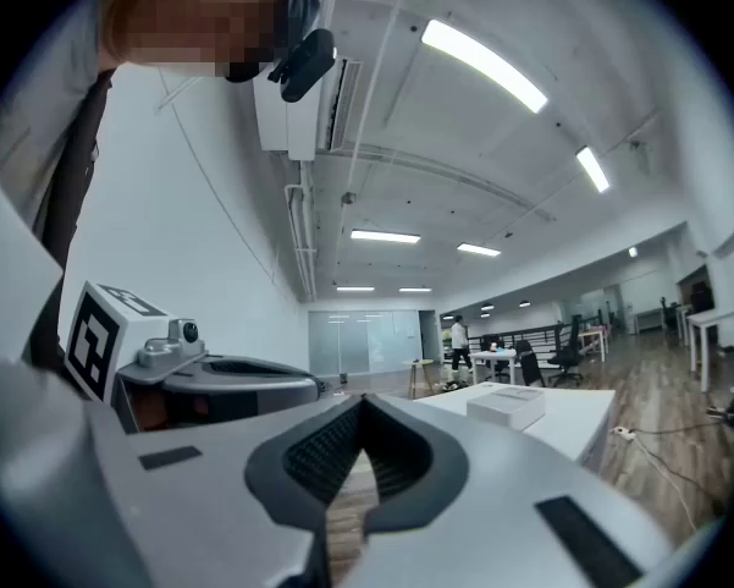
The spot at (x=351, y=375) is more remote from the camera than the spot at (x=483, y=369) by 1.42 m.
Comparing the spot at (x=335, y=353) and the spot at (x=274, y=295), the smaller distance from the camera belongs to the spot at (x=274, y=295).
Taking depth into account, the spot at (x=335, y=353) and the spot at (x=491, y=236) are 5.70 m apart.
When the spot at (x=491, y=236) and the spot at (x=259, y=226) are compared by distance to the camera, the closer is the spot at (x=259, y=226).
